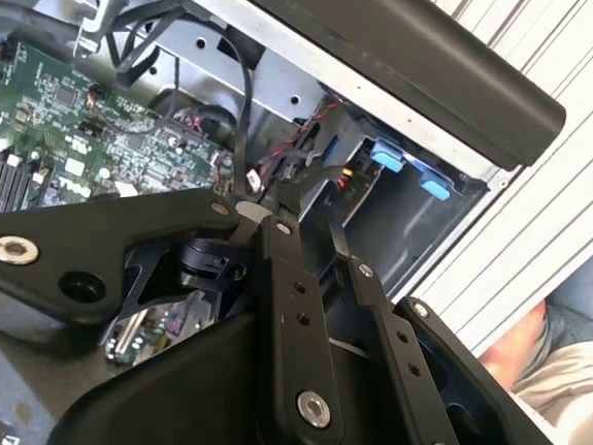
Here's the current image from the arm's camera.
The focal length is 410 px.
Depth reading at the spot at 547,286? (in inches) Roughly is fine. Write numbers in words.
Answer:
Nineteen inches
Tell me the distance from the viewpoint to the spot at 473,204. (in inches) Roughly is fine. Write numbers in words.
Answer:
Eight inches
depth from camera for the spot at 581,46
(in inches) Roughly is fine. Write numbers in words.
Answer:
Thirteen inches
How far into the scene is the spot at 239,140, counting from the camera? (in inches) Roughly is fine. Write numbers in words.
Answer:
Ten inches
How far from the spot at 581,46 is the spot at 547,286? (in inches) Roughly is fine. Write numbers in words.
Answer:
Ten inches
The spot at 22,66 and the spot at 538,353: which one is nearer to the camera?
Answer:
The spot at 22,66
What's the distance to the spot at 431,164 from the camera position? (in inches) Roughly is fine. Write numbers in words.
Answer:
Eight inches
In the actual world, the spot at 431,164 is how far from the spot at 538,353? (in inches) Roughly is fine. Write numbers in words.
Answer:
Twenty-eight inches
